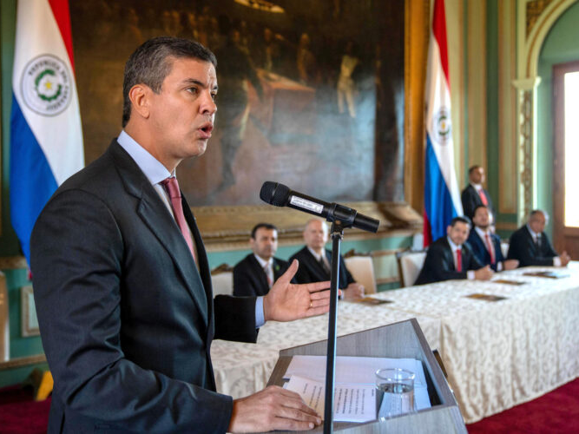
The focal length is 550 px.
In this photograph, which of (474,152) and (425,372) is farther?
(474,152)

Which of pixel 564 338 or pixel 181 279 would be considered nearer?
pixel 181 279

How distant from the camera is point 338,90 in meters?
6.22

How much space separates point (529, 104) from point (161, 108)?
7200mm

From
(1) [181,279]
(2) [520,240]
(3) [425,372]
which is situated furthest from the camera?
(2) [520,240]

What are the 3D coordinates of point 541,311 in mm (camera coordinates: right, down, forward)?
(1665, 623, 3624)

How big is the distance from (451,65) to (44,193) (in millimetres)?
5607

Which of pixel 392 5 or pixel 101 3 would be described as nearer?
pixel 101 3

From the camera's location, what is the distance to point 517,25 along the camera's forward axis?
730 centimetres

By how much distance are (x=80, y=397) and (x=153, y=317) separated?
0.19 m

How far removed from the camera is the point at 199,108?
109cm

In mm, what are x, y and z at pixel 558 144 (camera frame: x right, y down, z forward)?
(3579, -964, 7288)

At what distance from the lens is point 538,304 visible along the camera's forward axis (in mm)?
3600

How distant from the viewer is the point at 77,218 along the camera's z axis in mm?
943

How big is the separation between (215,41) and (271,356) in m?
3.67

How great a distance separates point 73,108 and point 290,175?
247 cm

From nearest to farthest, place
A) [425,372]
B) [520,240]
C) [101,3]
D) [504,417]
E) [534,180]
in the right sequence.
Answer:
1. [425,372]
2. [504,417]
3. [101,3]
4. [520,240]
5. [534,180]

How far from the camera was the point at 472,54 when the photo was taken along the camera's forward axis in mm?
7604

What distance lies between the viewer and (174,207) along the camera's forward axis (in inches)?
47.5

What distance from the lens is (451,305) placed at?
335 cm

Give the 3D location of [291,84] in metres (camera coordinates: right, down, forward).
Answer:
(0.02, -1.40, 5.80)

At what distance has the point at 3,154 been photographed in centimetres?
409

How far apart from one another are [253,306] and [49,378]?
121 inches
